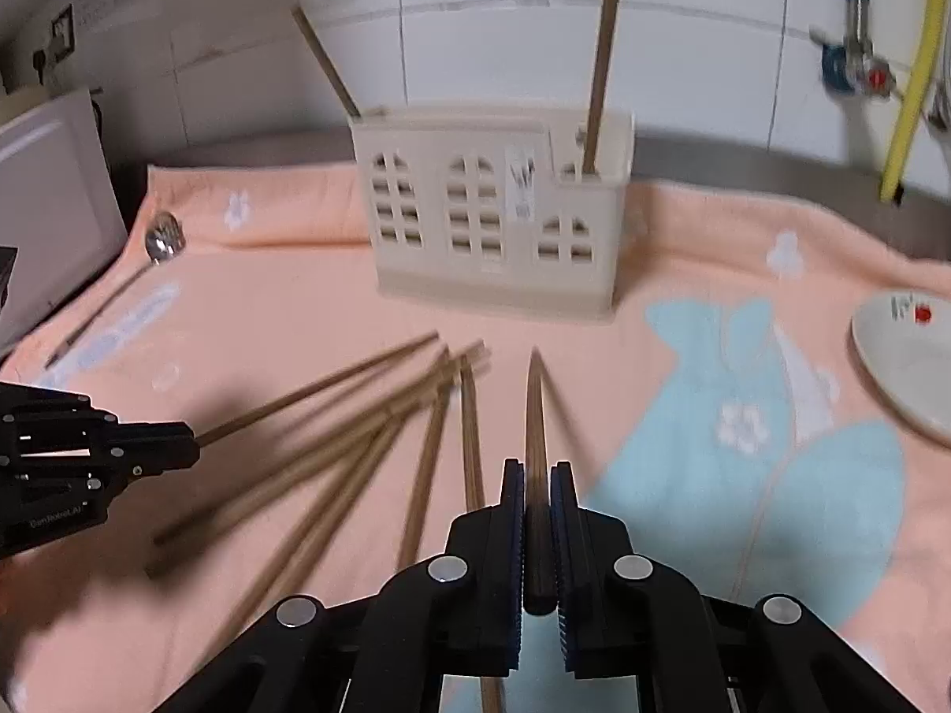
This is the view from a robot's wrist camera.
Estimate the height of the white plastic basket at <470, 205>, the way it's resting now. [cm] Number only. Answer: 14.1
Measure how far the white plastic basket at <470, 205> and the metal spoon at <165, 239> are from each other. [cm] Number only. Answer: 43.1
